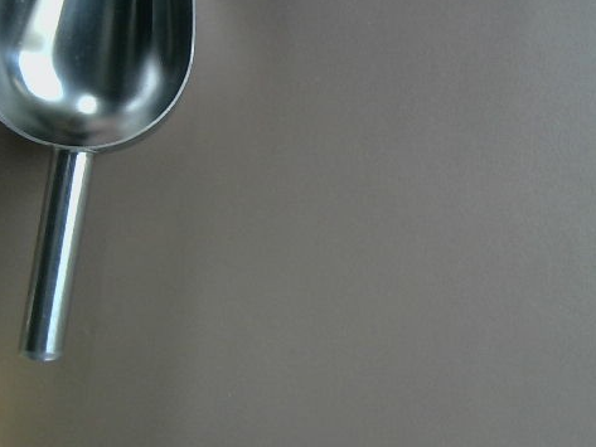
The z-distance from the camera to the point at (x=471, y=383) is 34 cm.
Seen from the camera, the point at (x=62, y=276) lies at a depth of 27 cm.
The z-distance from the camera to the point at (x=539, y=129) is 31 cm.
The estimated depth of the point at (x=96, y=147) from the camera is 26 cm.
The point at (x=400, y=311) has a depth from the camera of 33 cm.
